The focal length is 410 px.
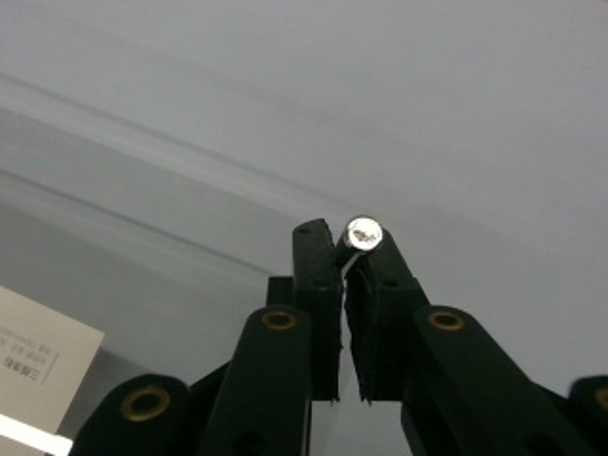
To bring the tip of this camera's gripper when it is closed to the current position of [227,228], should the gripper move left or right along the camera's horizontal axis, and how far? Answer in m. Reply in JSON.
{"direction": "left", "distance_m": 0.040}

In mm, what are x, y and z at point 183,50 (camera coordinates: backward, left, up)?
(-209, 61, 91)

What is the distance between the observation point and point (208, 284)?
0.539 feet

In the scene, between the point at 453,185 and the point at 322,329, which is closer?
the point at 322,329

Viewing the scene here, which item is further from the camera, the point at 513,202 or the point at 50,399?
the point at 513,202

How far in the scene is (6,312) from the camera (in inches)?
6.07

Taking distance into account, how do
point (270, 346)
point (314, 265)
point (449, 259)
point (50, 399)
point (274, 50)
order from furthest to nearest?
1. point (274, 50)
2. point (449, 259)
3. point (50, 399)
4. point (314, 265)
5. point (270, 346)

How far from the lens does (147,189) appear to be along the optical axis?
7.02 inches

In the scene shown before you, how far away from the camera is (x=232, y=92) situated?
7.93 inches

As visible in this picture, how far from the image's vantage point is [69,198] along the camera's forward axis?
0.571ft

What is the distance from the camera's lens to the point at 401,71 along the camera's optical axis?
0.215 meters

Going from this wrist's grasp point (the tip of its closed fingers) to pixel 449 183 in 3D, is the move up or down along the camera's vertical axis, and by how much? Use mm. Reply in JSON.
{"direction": "up", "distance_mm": 27}

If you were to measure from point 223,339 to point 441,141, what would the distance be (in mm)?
136

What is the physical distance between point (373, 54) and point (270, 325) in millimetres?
188

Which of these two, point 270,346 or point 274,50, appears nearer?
point 270,346

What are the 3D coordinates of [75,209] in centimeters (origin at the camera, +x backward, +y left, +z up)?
(-17.2, 9.6, 0.8)

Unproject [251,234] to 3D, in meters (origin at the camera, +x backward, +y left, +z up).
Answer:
(-0.174, 0.022, -0.003)

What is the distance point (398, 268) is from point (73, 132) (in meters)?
0.169

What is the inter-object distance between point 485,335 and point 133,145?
16.8cm

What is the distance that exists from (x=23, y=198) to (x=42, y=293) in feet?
0.145

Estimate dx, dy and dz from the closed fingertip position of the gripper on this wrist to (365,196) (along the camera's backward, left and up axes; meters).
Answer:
(-0.073, -0.019, 0.020)

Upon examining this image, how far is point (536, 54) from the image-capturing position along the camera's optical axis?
8.96 inches

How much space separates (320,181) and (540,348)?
11.4 cm

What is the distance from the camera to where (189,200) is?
17.8 centimetres

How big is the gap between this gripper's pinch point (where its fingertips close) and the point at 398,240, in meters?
0.074

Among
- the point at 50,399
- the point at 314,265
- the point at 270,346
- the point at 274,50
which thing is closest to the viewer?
the point at 270,346

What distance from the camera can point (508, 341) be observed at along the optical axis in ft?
0.542
